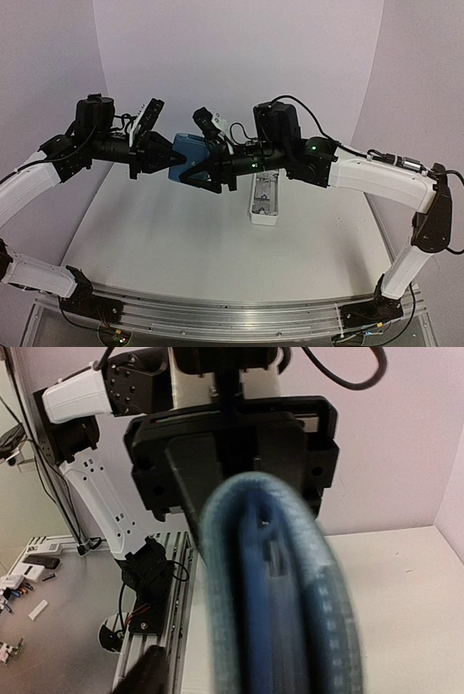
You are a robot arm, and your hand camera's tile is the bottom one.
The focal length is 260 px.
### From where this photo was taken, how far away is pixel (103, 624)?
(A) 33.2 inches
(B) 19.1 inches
(B) 19.1 inches

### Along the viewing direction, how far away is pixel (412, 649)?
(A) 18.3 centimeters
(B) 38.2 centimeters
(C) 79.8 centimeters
(B) 38.2 centimeters

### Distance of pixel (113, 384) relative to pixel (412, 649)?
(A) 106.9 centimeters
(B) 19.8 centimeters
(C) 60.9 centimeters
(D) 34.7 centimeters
(C) 60.9 centimeters

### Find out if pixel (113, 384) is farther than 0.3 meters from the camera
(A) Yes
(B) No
(B) No

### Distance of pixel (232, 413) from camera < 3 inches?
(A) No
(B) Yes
(A) No

